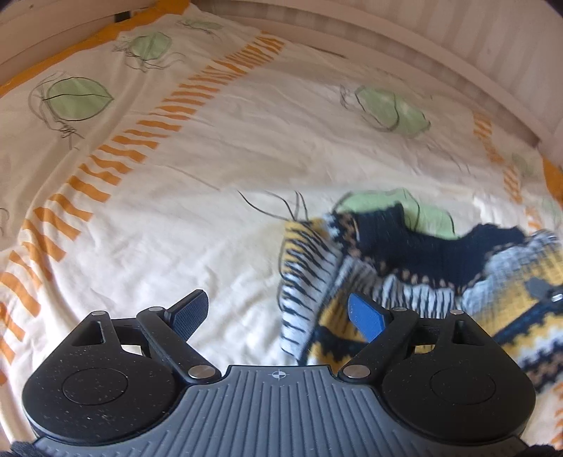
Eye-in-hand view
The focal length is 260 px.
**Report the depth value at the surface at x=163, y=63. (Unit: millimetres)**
Approximately 474 millimetres.

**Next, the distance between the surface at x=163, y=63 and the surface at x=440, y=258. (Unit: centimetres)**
It comes to 67.7 centimetres.

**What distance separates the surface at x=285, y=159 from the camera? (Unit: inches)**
It's roughly 15.0 inches from the lens.

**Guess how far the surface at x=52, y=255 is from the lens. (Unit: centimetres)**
20.8 centimetres from the camera.

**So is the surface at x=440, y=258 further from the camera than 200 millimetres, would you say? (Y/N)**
Y.

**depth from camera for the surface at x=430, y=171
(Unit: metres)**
The camera is 0.447 metres from the surface at x=430, y=171.

